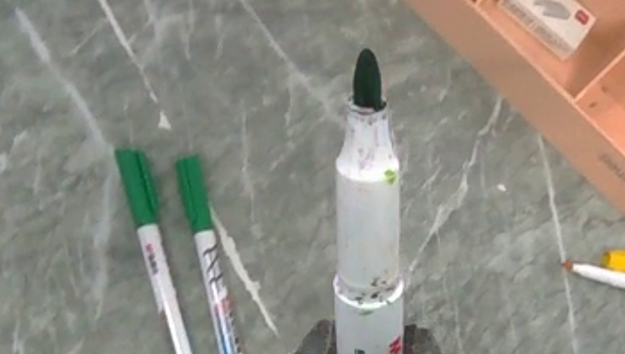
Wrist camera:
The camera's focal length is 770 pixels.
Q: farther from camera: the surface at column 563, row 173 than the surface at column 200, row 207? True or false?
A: True.
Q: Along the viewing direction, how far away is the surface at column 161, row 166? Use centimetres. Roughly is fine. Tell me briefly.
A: Depth: 41 centimetres.
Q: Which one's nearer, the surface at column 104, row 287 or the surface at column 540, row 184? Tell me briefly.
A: The surface at column 104, row 287 is the nearer one.
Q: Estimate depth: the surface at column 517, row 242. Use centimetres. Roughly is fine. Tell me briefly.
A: Approximately 44 centimetres.
